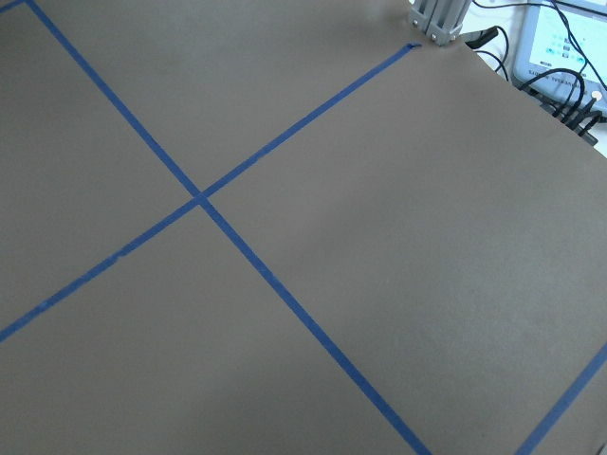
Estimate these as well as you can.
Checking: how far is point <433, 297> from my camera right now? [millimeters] 448 millimeters.
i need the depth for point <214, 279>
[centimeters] 44.6 centimeters.
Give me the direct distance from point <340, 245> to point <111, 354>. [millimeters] 247 millimeters.
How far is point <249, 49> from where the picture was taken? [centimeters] 57.0 centimeters.
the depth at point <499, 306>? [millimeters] 446 millimeters.
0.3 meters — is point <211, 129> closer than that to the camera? No.
